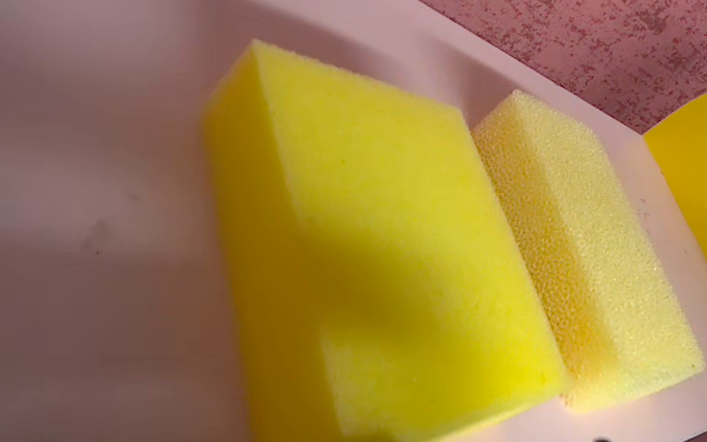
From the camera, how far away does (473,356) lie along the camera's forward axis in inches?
4.76

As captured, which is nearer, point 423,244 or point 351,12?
point 423,244

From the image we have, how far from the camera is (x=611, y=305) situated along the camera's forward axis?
0.168 m

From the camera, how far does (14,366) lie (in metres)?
0.101

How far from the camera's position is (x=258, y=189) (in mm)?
120

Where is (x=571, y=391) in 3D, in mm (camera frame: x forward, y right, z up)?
(169, 71, -52)

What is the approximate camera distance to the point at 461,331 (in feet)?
0.402

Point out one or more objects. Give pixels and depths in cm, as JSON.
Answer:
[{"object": "bright yellow sponge", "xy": [388, 253], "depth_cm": 12.0}]

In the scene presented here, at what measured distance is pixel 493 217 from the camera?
0.150 m

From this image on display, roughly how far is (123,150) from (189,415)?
53 millimetres

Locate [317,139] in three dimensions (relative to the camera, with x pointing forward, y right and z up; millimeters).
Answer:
(125, -7, 17)

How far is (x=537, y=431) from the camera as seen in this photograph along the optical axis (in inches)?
6.27

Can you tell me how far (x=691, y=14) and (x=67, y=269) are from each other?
18.92 inches

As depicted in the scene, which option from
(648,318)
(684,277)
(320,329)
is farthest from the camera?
(684,277)

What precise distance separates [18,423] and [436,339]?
0.067 metres

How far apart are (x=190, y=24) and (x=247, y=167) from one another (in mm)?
55

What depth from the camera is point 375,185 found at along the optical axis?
5.04 inches

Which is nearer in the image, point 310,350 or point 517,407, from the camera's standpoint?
point 310,350
